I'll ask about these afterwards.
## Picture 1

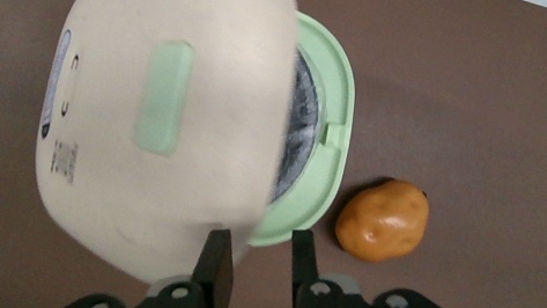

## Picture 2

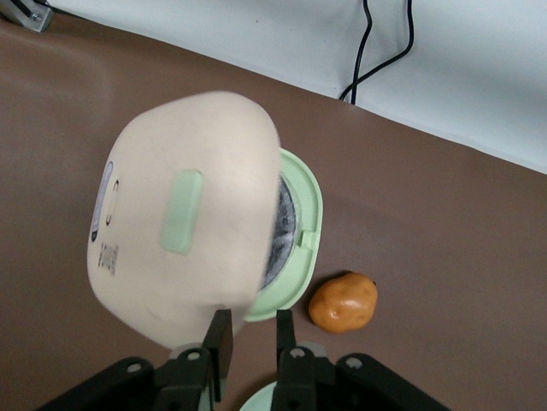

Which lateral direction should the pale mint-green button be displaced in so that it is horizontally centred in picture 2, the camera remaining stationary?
right

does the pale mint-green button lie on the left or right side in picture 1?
left

